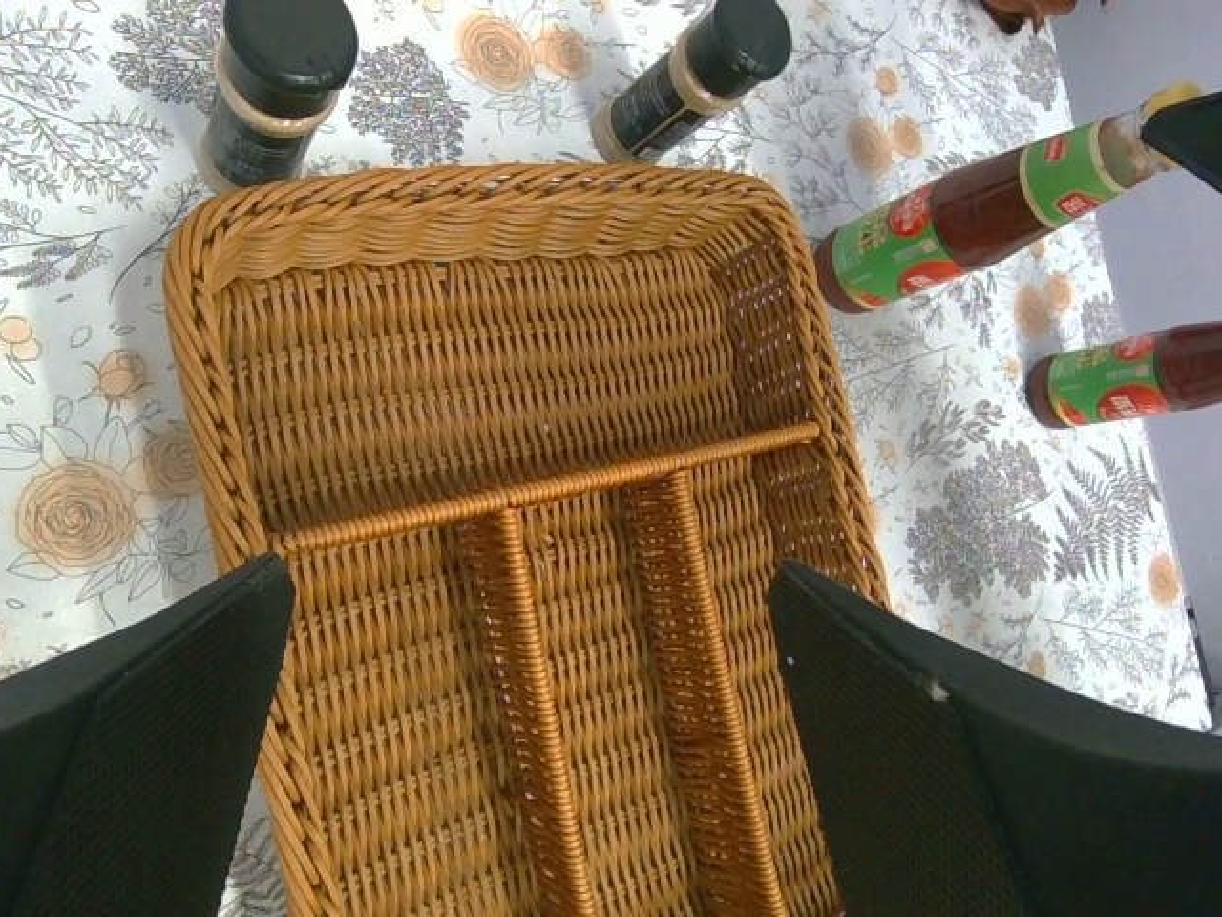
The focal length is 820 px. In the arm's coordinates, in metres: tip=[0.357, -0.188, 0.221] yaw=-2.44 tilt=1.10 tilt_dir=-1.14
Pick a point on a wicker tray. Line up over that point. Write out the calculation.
Wicker tray: pixel (520, 411)
Spot straight below the gripper: (297, 585)
Offset right in the picture: about 0.095 m
Offset up in the picture: about 0.080 m
Picture right, in the arm's axes = (cos(yaw), sin(yaw)) = (cos(-2.44), sin(-2.44)) = (-0.764, -0.645)
Picture up, in the arm's axes = (-sin(yaw), cos(yaw)) = (0.645, -0.764)
Move = offset right * picture right + offset up * picture up = 0.095 * (-0.764, -0.645) + 0.080 * (0.645, -0.764) = (-0.021, -0.122) m
New position = tip + move = (0.357, -0.188) + (-0.021, -0.122) = (0.336, -0.310) m
Distance to move = sqrt((-0.021)^2 + (-0.122)^2) = 0.124 m
Already lined up (within 0.02 m)? 0.124 >= 0.02, so no
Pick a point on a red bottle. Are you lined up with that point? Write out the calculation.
Red bottle: pixel (970, 218)
Spot straight below the gripper: (297, 585)
Offset right in the picture: about 0.294 m
Offset up in the picture: about 0.179 m
Picture right, in the arm's axes = (cos(yaw), sin(yaw)) = (cos(-2.44), sin(-2.44)) = (-0.764, -0.645)
Picture up, in the arm's axes = (-sin(yaw), cos(yaw)) = (0.645, -0.764)
Move = offset right * picture right + offset up * picture up = 0.294 * (-0.764, -0.645) + 0.179 * (0.645, -0.764) = (-0.109, -0.326) m
New position = tip + move = (0.357, -0.188) + (-0.109, -0.326) = (0.248, -0.514) m
Distance to move = sqrt((-0.109)^2 + (-0.326)^2) = 0.344 m
Lined up (within 0.02 m)? 0.344 >= 0.02, so no
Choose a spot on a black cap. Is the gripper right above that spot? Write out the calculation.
Black cap: pixel (300, 71)
Spot straight below the gripper: (297, 585)
Offset right in the picture: about -0.028 m
Offset up in the picture: about 0.154 m
Picture right, in the arm's axes = (cos(yaw), sin(yaw)) = (cos(-2.44), sin(-2.44)) = (-0.764, -0.645)
Picture up, in the arm's axes = (-sin(yaw), cos(yaw)) = (0.645, -0.764)
Move = offset right * picture right + offset up * picture up = -0.028 * (-0.764, -0.645) + 0.154 * (0.645, -0.764) = (0.121, -0.100) m
New position = tip + move = (0.357, -0.188) + (0.121, -0.100) = (0.478, -0.288) m
Distance to move = sqrt(0.121^2 + (-0.100)^2) = 0.157 m
Lined up (within 0.02 m)? 0.157 >= 0.02, so no
